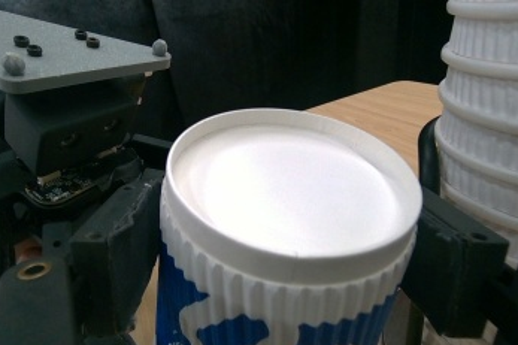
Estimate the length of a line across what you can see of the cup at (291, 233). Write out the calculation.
True span: about 5.0 cm
Endpoints: (163, 233), (414, 233)
Span in pixels = 414 - 163 = 251 px
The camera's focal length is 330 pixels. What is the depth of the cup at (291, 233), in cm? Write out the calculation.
Depth = focal length * true span / span in pixels = 330 * 5.0 / 251 = 6.6 cm
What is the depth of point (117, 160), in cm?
14.4
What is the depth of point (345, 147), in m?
0.085
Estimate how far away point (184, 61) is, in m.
1.172
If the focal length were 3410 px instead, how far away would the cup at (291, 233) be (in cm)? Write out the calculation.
Depth = focal length * true span / span in pixels = 3410 * 5.0 / 251 = 67.9 cm
